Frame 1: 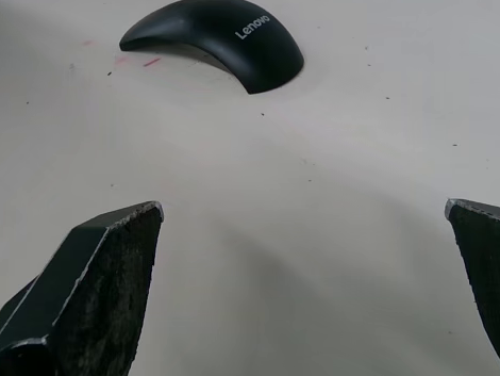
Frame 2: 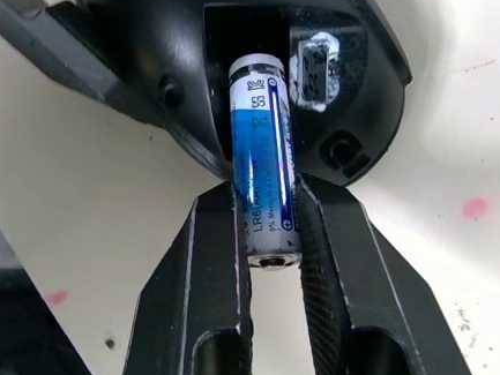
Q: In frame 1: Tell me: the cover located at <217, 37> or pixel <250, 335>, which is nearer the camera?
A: Pixel <250, 335> is nearer.
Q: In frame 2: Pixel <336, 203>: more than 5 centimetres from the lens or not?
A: yes
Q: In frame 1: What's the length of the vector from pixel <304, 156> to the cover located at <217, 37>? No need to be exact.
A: They're about 8 centimetres apart.
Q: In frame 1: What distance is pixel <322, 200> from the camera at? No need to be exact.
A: Approximately 16 centimetres.
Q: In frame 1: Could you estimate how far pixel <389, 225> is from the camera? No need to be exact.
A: It's about 15 centimetres away.
